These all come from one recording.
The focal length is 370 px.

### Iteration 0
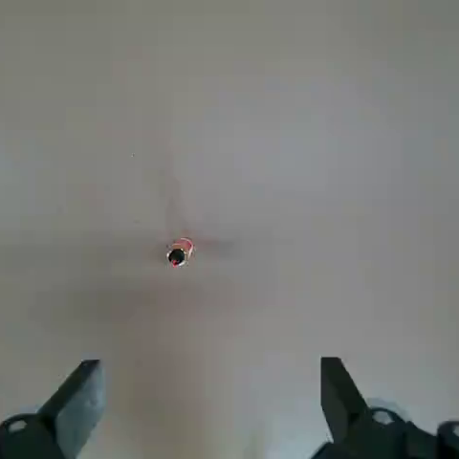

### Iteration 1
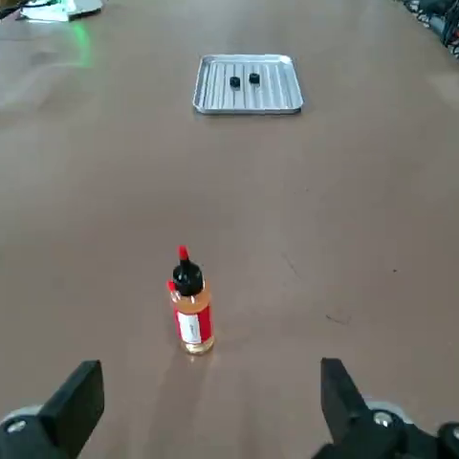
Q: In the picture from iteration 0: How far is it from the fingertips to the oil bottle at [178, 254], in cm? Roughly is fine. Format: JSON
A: {"value_cm": 41}
